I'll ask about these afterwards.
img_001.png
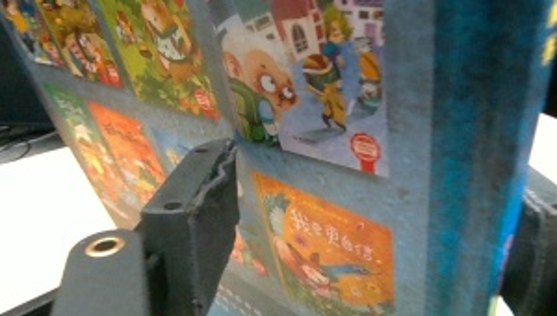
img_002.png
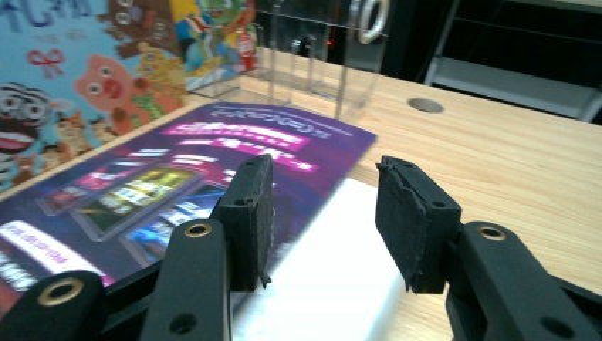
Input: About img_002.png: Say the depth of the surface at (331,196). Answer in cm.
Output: 19.4 centimetres
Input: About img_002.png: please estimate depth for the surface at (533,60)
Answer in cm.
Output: 154.2 centimetres
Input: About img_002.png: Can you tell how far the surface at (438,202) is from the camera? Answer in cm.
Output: 7.4 centimetres
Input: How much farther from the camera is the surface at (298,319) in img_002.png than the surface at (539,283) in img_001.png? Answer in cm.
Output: 6.2 centimetres
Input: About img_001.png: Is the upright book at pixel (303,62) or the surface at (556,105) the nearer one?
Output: The upright book at pixel (303,62)
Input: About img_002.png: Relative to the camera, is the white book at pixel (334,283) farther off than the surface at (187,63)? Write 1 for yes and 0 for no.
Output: 0
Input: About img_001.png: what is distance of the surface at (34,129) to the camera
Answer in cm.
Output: 193.1 centimetres
